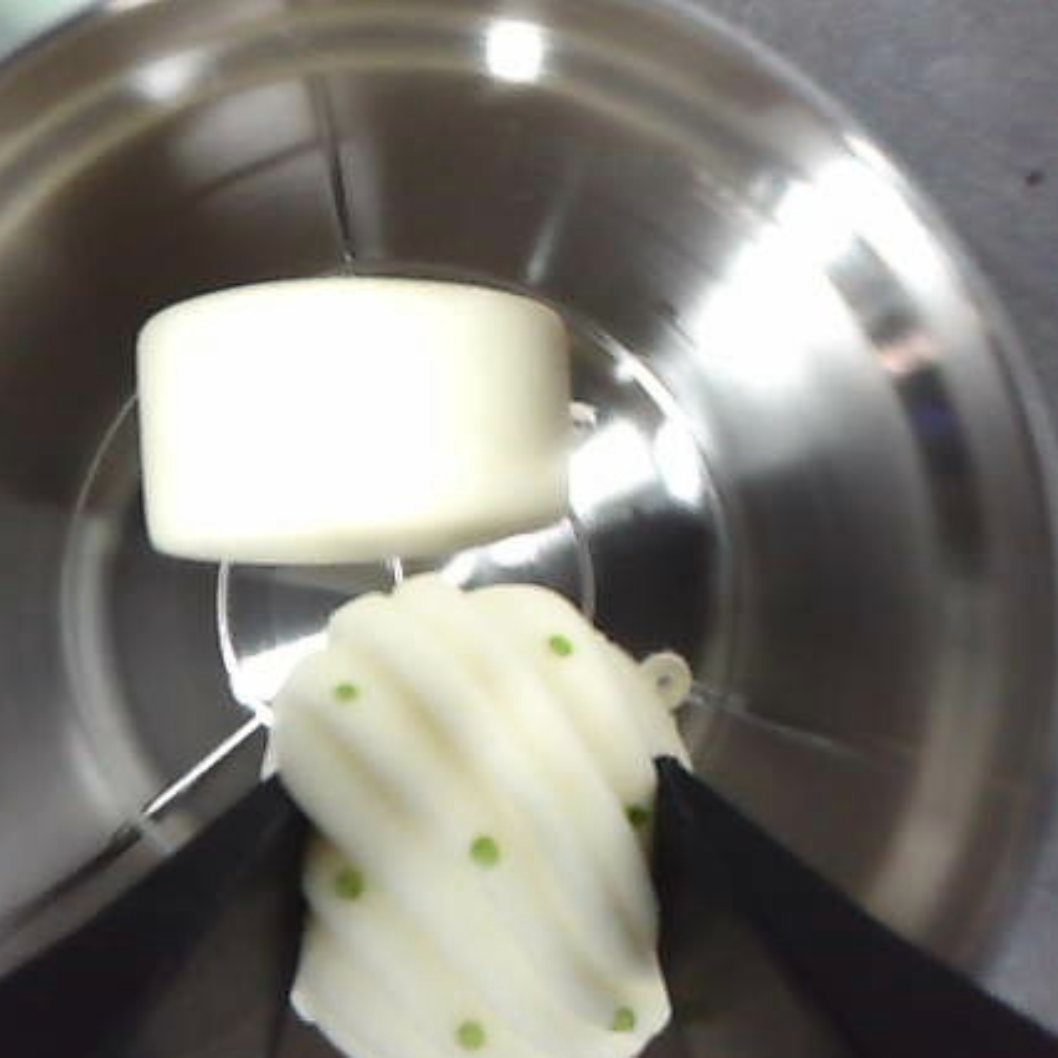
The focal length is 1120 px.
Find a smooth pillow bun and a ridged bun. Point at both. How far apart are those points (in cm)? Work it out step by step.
Smooth pillow bun: at (351, 415), depth ≈ 13.5 cm
Ridged bun: at (478, 870), depth ≈ 10.7 cm
Gap in the image plane ≈ 4.9 cm
Depth gap = 13.5 − 10.7 = 2.8 cm
Total distance = √(gap in the image plane² + depth gap²) = √(4.9² + 2.8²) = 5.6 cm
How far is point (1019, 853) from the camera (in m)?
0.129
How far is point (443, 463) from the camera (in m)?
0.137
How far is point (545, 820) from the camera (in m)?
0.108
